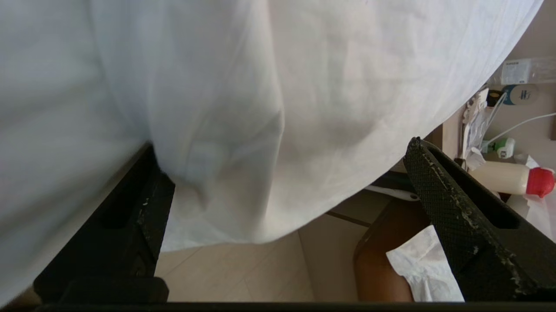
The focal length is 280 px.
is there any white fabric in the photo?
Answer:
yes, there is
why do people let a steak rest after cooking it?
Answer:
resting helps the meat hold on to its juices when you cut it.
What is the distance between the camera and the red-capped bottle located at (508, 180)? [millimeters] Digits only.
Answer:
740
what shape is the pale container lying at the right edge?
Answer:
it's roughly cylindrical, like a bottle.
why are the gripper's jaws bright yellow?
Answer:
they aren't yellow, the gripper's jaws are black.
